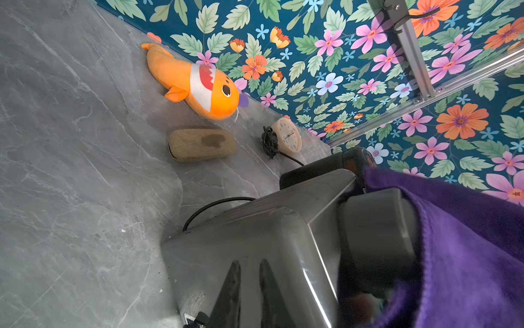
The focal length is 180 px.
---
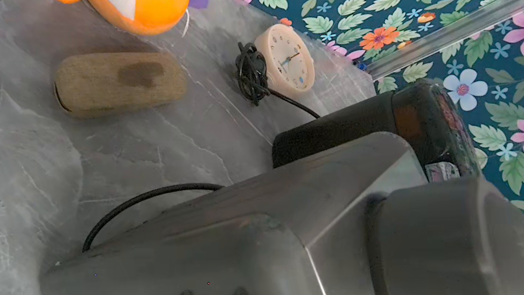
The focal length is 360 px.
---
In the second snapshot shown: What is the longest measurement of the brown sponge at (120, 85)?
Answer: 156 millimeters
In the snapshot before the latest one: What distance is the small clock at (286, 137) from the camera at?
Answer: 616 millimeters
